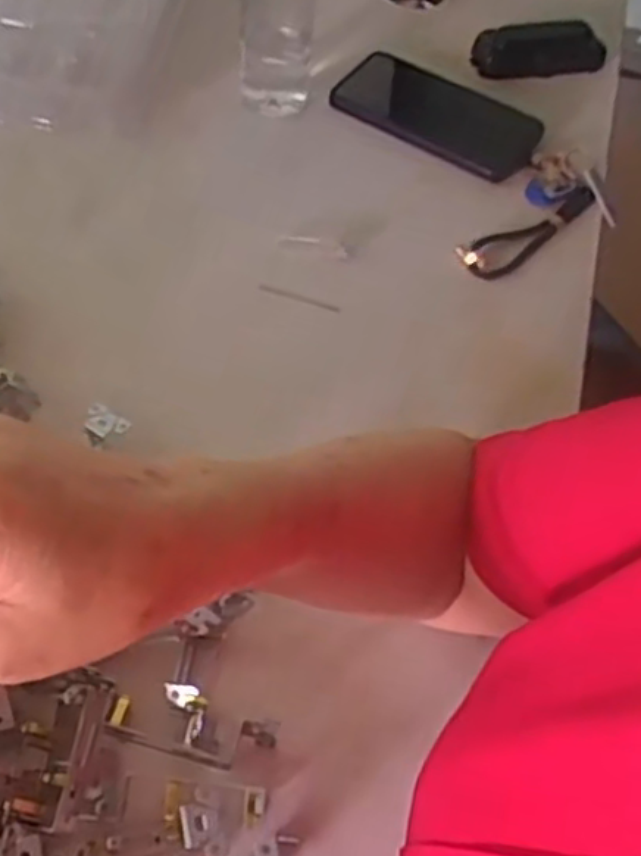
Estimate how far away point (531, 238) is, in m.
0.672
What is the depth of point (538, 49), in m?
0.764
